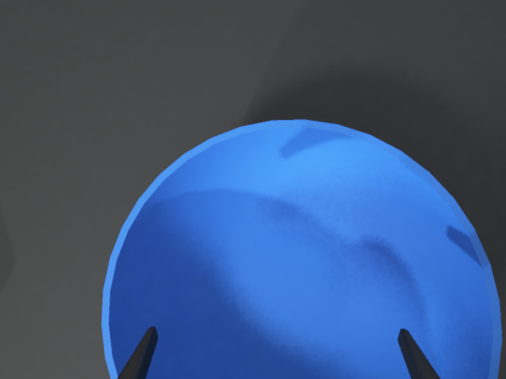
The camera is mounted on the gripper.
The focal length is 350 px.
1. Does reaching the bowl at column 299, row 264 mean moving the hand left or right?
That's right.
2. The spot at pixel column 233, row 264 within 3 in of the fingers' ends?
Yes.
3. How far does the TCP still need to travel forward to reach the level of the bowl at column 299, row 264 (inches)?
About 2.2 in, forward only.
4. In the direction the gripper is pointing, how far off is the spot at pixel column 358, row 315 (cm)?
3.9 cm forward.
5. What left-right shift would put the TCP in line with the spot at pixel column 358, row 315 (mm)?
About 43 mm right.
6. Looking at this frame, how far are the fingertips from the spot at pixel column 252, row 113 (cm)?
It measures 11.8 cm.
